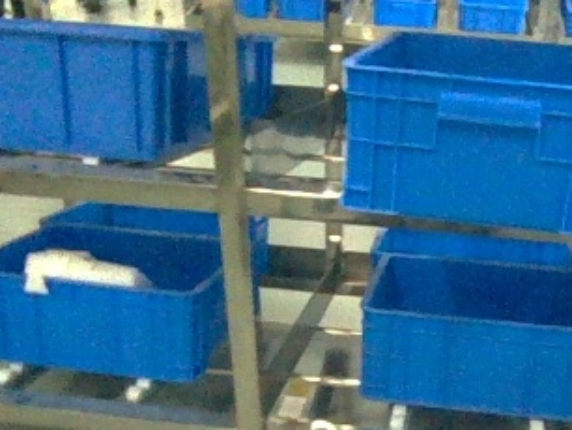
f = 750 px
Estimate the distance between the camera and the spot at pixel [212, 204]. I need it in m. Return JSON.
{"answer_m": 1.02}

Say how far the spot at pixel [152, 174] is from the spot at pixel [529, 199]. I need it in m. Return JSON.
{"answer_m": 0.51}

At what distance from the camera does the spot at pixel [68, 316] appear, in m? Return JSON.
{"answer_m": 1.31}

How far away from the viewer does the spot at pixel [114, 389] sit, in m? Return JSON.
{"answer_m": 1.36}

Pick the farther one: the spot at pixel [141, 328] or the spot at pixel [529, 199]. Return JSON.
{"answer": "spot at pixel [141, 328]"}

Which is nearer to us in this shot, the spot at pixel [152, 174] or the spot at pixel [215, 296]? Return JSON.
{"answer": "spot at pixel [152, 174]"}

